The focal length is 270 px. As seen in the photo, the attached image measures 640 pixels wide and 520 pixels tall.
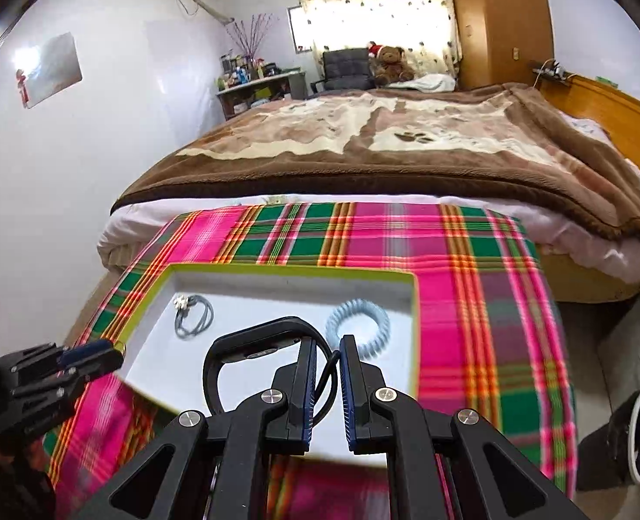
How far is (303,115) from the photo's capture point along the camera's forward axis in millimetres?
1117

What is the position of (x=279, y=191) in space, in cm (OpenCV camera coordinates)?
(-8.2, -13.8, 52.1)

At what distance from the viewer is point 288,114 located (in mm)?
1206

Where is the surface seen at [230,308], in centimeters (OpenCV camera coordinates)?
(-9.1, 4.9, 25.9)

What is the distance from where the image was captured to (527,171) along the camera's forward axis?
1.244ft

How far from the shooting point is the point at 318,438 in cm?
15.6

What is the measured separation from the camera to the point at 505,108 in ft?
3.20

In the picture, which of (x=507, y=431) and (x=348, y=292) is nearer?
(x=507, y=431)

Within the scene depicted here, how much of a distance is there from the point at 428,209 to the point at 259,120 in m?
1.09

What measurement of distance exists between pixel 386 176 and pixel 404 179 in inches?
1.35

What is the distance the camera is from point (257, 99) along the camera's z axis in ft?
7.09

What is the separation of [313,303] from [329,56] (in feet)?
8.24

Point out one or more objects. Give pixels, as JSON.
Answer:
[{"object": "black band bracelet", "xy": [249, 345]}]

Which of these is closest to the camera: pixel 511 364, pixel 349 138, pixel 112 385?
pixel 511 364

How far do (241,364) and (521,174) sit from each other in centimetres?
53.6

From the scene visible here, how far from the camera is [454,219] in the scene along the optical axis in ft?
0.99

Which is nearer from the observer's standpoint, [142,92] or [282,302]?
[282,302]

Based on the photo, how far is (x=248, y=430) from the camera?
2.34 inches
